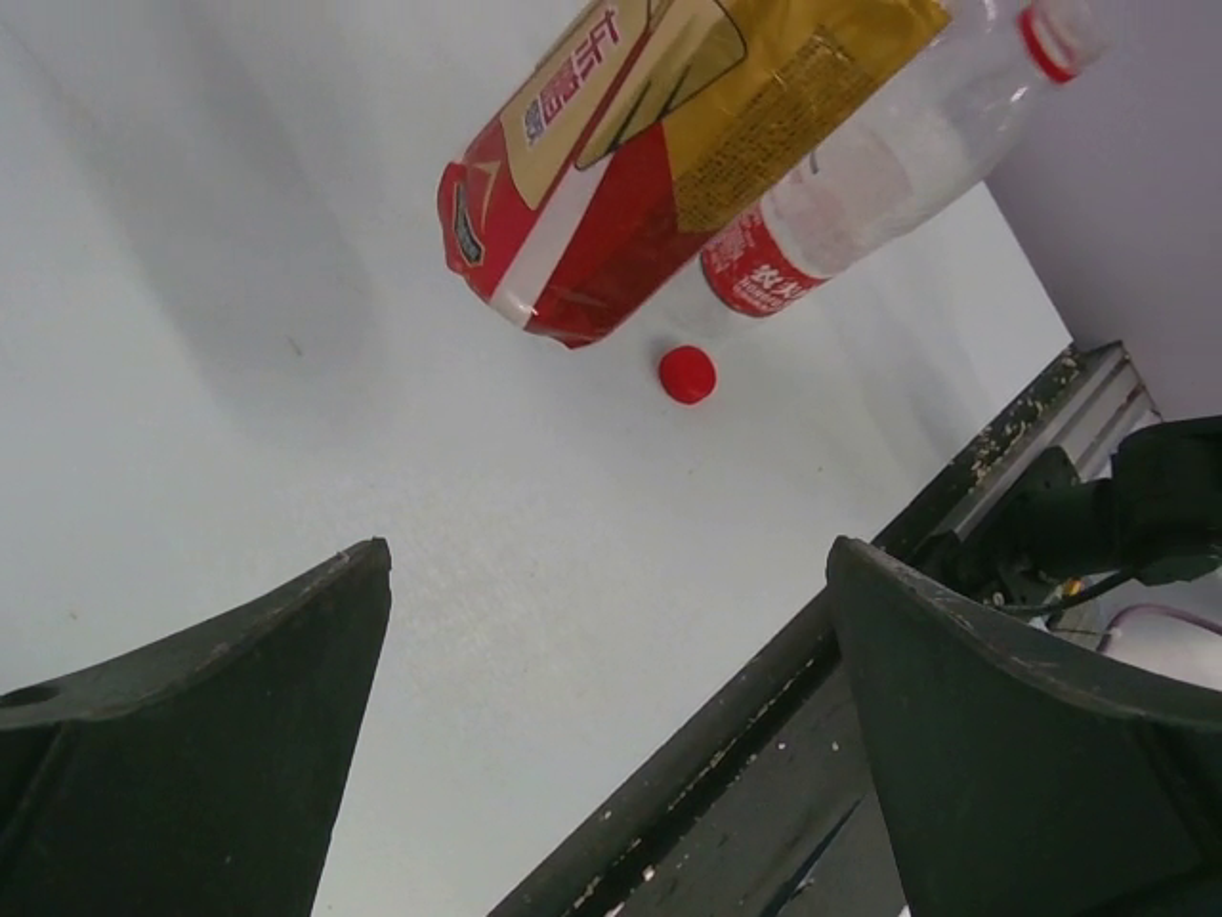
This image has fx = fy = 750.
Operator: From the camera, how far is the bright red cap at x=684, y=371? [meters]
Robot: 0.408 m.
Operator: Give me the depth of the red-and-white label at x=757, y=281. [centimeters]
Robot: 37.4 cm.
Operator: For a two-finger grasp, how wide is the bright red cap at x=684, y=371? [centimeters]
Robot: 3.2 cm.
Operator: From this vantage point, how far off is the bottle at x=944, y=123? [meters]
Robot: 0.294 m.
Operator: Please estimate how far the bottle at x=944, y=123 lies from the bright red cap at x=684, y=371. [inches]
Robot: 6.7 in.
